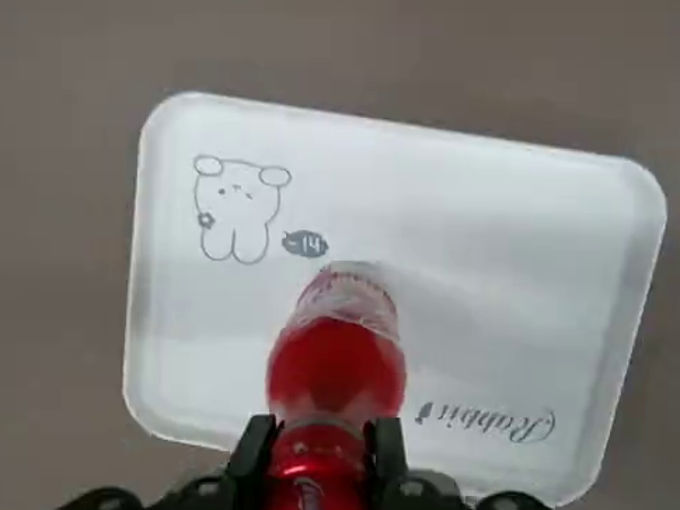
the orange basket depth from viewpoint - not in the image
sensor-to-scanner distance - can't see any scanner
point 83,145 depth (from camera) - 34 cm
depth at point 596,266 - 31 cm
